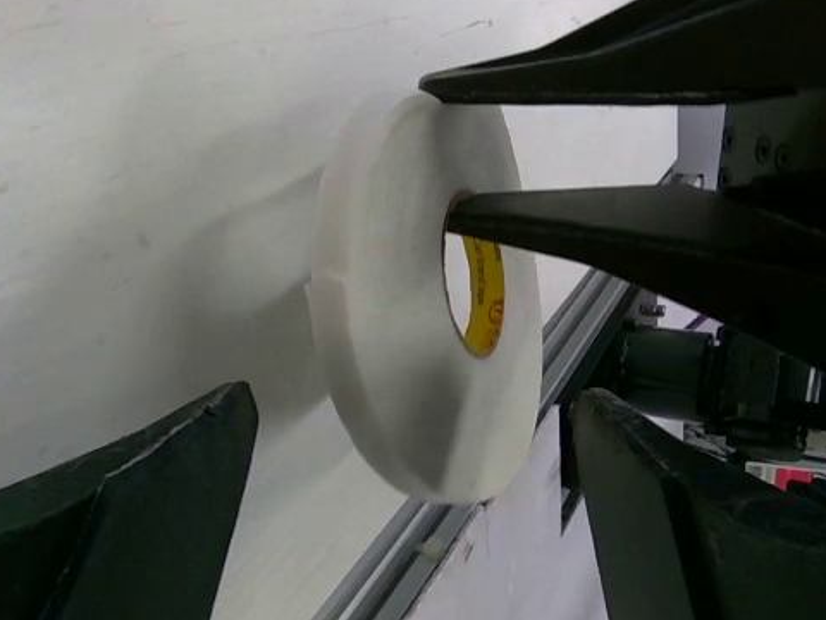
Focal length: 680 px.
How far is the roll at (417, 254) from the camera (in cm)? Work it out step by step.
True size ≈ 8.9 cm
Opposite edges: (399, 98), (448, 503)
Size in pixels = √((448 - 399)² + (503 - 98)²) = 408 px
Distance = focal length · true size / size in pixels = 680 · 8.9 / 408 = 14.8 cm
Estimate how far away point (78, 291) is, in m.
0.14
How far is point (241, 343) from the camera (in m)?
0.18
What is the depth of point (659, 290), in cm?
13.5
